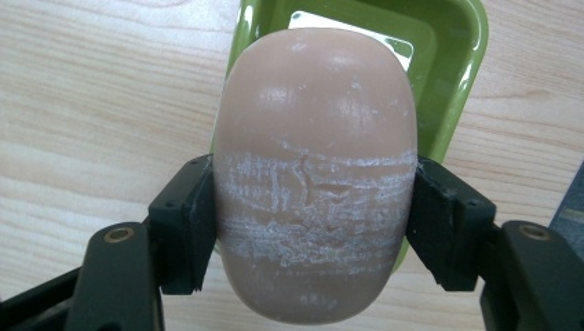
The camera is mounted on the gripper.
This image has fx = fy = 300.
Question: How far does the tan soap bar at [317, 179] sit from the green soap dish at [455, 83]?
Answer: 3.3 inches

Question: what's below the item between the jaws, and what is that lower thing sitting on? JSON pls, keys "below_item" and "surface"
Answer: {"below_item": "green dish", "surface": "light wood-grain tabletop"}

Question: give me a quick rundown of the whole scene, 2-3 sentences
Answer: Two black gripper fingers are on either side of a tan, rounded bar that looks like soap, with whitish scuffs and cracks across its lower half. Behind it is a glossy green dish with a pale patch showing near the top of the bar, all over a light wood-grain surface. A bit of something dark blue-grey shows at the right edge.

